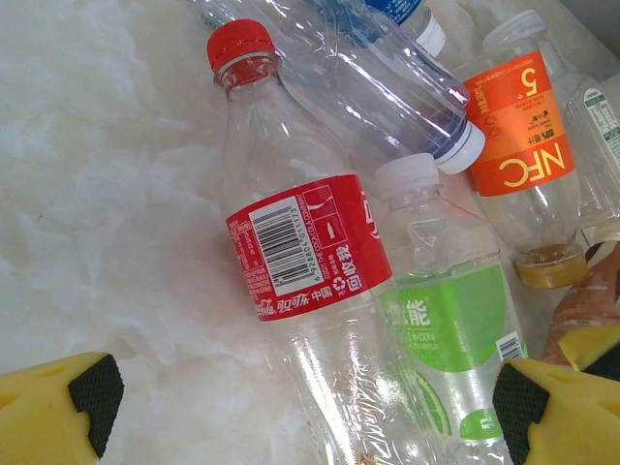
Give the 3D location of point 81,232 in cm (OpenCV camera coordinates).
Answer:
(-9.4, -0.2, 16.0)

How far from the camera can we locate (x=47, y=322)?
148mm

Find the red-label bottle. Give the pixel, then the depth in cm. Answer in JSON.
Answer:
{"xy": [304, 246], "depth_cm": 13.9}

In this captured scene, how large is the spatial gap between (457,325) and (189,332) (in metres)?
0.121

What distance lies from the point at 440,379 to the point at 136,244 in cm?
14.8

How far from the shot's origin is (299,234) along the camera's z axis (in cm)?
13.9

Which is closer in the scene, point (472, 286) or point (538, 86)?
point (472, 286)

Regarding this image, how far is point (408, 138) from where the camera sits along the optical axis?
21.8 cm

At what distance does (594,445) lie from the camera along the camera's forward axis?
0.207 ft

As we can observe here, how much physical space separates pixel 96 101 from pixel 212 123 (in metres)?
0.053

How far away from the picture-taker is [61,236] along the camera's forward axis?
156 mm

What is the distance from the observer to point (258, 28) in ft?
0.554

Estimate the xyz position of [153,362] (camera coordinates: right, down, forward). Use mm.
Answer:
(-64, 54, 162)

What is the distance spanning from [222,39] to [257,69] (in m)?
0.019

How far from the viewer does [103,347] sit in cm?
15.5

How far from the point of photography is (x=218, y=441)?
0.548ft

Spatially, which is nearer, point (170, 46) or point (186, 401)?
point (186, 401)

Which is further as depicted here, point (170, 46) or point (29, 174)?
point (170, 46)
